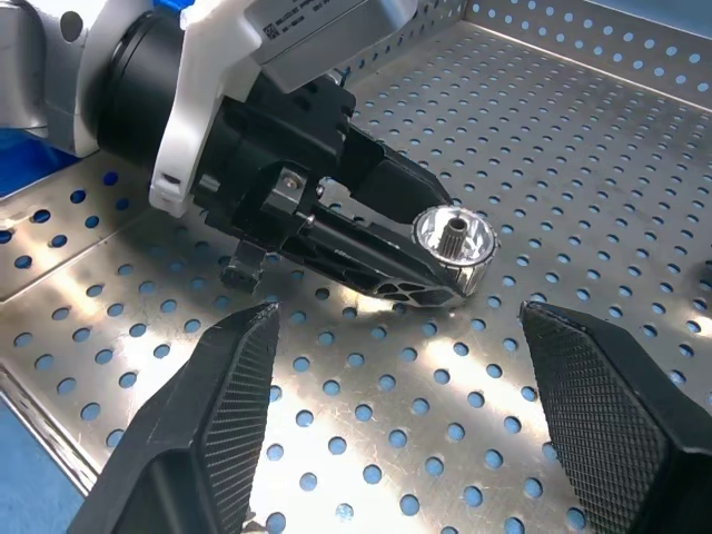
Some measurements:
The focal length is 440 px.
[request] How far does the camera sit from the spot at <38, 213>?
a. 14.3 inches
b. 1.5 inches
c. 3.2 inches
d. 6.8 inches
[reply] d. 6.8 inches
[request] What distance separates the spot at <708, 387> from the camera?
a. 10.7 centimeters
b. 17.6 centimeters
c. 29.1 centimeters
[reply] b. 17.6 centimeters
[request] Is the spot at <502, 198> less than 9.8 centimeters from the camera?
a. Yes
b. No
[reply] b. No
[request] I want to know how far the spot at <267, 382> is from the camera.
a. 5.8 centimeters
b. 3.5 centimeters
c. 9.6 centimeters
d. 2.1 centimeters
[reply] c. 9.6 centimeters
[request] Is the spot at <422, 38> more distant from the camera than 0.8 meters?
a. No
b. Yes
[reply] a. No
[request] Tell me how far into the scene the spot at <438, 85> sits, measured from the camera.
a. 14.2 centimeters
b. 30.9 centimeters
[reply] b. 30.9 centimeters
